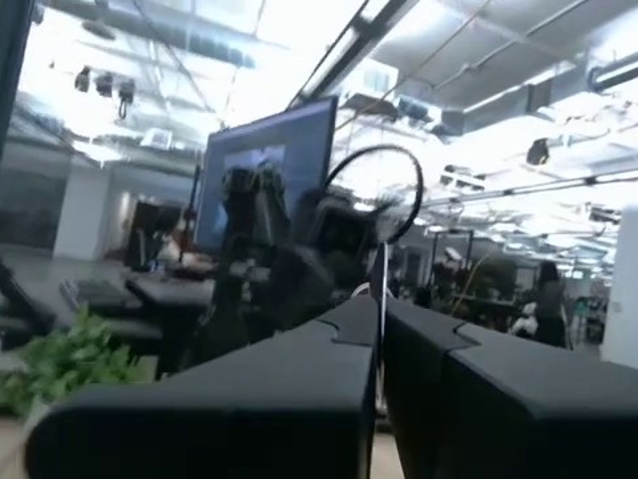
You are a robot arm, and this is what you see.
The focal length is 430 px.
Query: What's the depth to the spot at pixel <452, 136>? Use meters. Return JSON.
Result: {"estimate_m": 4.77}
Query: Is the spot at pixel <112, 317> at less than 2 m from the camera? Return JSON.
Result: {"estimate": true}
Query: Distance of the spot at pixel <96, 120> from the lens? Use meters. Return JSON.
Result: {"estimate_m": 4.39}
Query: For this image, determine the depth of the spot at pixel <0, 89>. Use meters. Return JSON.
Result: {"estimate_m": 0.62}
